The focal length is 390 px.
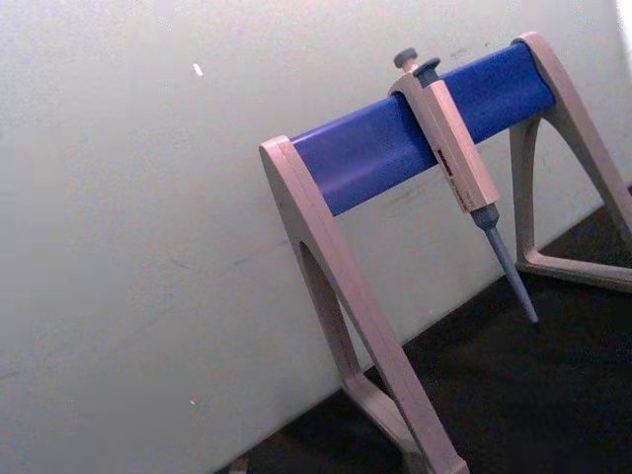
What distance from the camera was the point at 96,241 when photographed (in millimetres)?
341

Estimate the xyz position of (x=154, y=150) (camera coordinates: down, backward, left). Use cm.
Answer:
(-7.2, -34.7, 14.6)

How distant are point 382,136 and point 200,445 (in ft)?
1.186

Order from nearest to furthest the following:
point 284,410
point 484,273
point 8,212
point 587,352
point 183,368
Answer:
point 587,352 → point 8,212 → point 183,368 → point 284,410 → point 484,273

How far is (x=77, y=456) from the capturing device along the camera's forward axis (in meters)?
0.359

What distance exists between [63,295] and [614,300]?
0.467 meters

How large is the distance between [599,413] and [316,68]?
356 millimetres

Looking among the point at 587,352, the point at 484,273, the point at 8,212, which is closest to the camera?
the point at 587,352

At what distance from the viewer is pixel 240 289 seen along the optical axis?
0.390m

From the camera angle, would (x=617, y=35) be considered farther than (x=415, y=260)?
Yes

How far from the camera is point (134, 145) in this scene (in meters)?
0.341

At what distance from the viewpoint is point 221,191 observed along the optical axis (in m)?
0.372

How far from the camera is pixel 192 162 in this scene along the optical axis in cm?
35.9

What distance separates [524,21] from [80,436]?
2.138 ft

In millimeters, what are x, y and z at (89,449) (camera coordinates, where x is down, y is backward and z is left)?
(205, -362, 214)

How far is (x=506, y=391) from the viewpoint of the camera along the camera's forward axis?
0.907 ft

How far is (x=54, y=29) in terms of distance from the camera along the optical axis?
31.0 cm

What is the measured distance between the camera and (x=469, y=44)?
0.440 meters

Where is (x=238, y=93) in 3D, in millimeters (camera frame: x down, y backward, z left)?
(-129, -364, 74)

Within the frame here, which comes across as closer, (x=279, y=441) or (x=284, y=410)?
(x=279, y=441)

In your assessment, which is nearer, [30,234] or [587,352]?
[587,352]

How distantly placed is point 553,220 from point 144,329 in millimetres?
495

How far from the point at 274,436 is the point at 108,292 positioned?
0.649 ft
